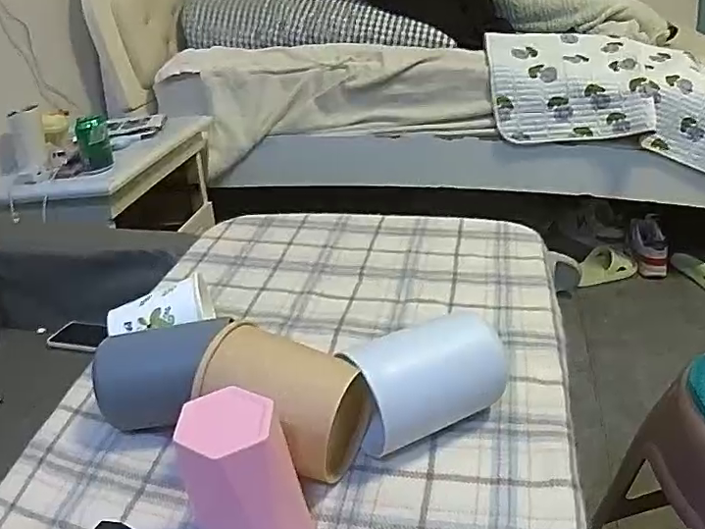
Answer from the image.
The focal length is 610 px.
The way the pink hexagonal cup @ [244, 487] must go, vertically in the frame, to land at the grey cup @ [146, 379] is up.
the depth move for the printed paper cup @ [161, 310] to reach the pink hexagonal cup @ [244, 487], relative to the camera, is closer
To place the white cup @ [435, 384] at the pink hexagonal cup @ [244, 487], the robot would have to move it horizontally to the left in the image.
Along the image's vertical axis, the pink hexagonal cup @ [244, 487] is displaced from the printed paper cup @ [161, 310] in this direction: down.
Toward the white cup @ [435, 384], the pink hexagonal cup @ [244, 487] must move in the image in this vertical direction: up.
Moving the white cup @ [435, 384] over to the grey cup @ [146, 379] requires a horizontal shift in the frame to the left.
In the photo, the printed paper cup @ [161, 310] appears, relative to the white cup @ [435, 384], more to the left.
